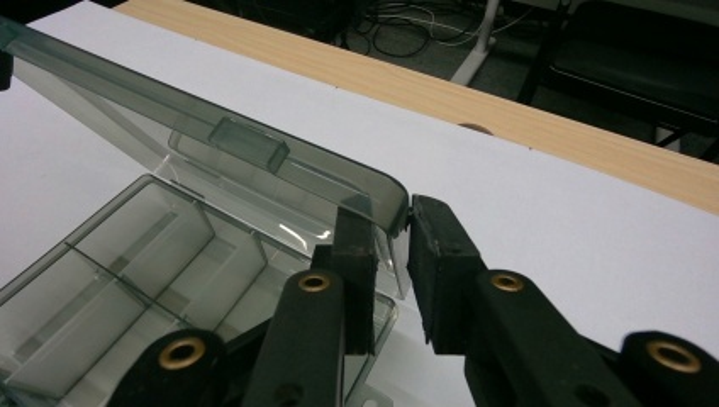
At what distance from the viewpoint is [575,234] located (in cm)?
27.6

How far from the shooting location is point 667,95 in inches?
30.12

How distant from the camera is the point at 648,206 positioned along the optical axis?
293mm

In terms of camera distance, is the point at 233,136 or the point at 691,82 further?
the point at 691,82

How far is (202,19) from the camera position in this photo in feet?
1.690

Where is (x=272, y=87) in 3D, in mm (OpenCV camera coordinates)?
(-91, -121, 387)

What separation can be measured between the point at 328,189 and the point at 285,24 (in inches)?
60.51

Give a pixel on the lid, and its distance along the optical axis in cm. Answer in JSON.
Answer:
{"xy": [211, 128], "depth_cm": 11.0}

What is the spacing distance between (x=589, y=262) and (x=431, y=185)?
12.7 cm

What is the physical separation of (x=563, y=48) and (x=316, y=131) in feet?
2.590

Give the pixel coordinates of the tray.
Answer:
(128,255)

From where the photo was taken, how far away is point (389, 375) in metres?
0.216

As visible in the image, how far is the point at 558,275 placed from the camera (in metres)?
0.257

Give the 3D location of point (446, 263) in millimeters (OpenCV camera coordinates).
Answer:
(18, 12, 75)

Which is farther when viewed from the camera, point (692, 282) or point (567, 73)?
point (567, 73)

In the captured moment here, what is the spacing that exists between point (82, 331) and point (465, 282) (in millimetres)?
218

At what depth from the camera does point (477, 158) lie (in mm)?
323

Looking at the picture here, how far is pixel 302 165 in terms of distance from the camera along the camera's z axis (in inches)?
3.86
